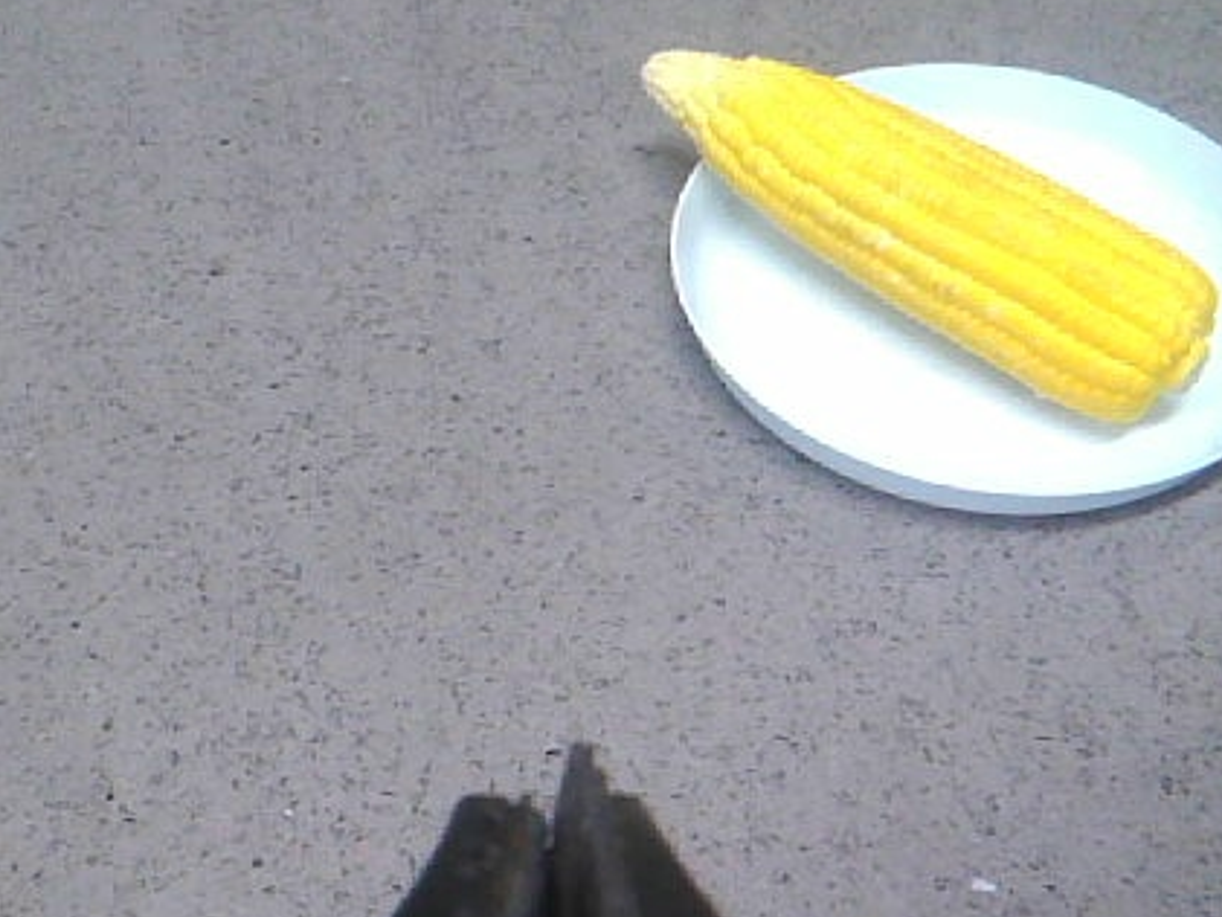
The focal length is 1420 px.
> camera to the corn located at x=976, y=245 distance pls
(Unit: cm)
38.0
> Please estimate the real-world length of the corn located at x=976, y=245, taking its longest visible dimension. (Unit: cm)
18.4
> Test: the corn located at x=976, y=245 width greater than 10 cm?
no
> From this vantage point, how far off is the plate located at x=849, y=378? (Unit: cm)
40.7
